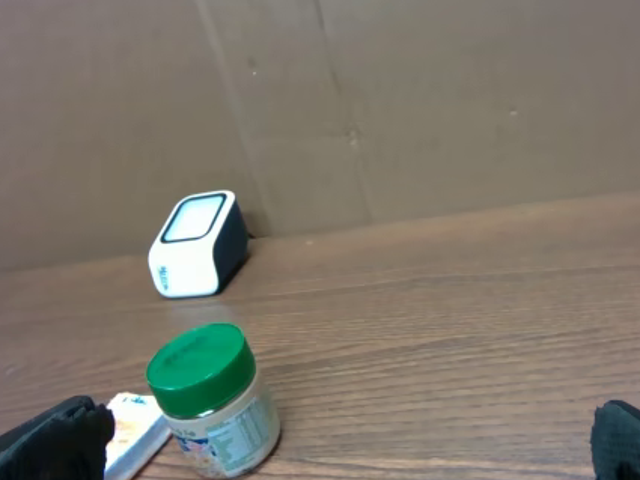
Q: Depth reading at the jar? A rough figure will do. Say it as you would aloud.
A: twenty-nine centimetres
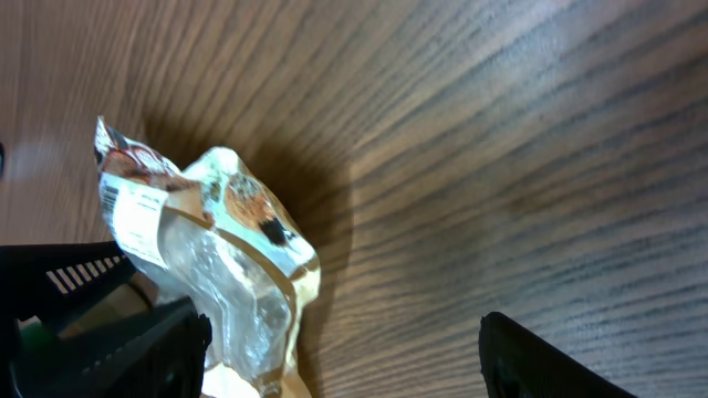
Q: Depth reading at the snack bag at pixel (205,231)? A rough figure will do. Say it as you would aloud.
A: fourteen centimetres
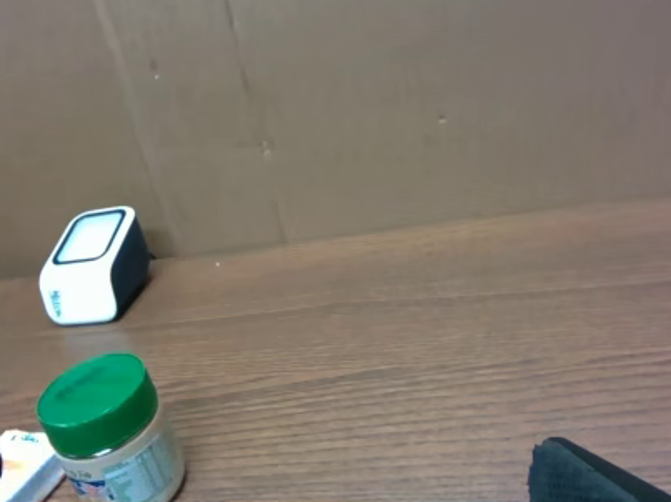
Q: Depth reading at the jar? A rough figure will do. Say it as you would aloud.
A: twenty-nine centimetres
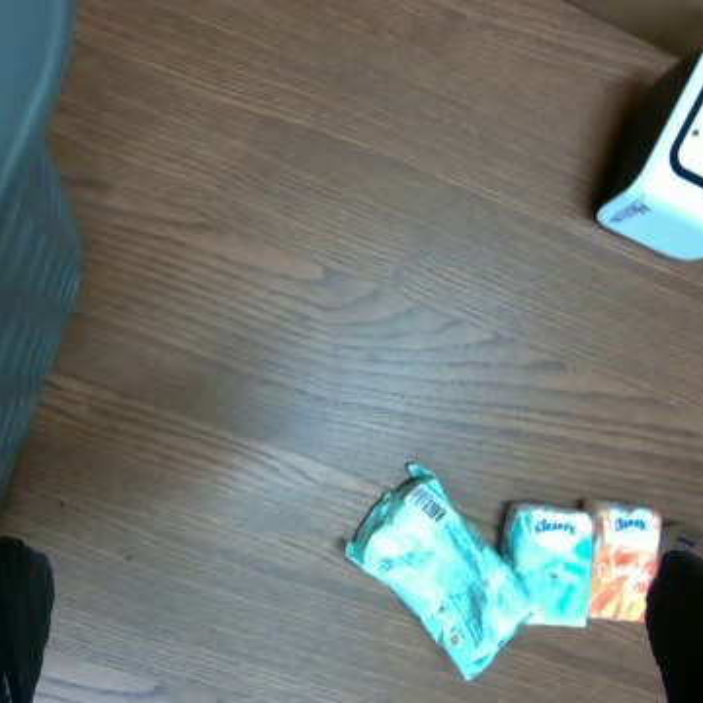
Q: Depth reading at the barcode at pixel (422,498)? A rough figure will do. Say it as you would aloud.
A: forty-one centimetres
